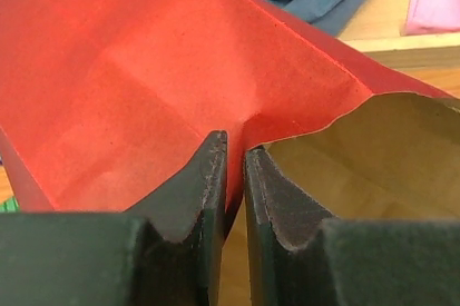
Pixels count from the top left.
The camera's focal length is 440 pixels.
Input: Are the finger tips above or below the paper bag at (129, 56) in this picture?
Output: below
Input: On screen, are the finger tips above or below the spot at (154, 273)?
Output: above
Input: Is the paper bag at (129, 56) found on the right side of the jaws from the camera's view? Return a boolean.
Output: false
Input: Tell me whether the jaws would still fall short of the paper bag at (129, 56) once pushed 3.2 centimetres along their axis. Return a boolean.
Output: true
